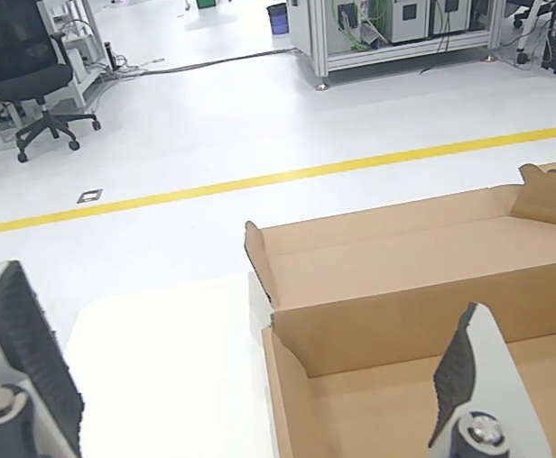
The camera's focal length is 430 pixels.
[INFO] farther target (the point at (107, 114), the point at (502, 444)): the point at (107, 114)
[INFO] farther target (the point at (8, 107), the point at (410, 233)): the point at (8, 107)
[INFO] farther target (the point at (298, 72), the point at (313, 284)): the point at (298, 72)
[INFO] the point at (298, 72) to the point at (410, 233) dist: 311 centimetres
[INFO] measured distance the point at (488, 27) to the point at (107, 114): 272 centimetres
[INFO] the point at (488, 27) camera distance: 307 centimetres
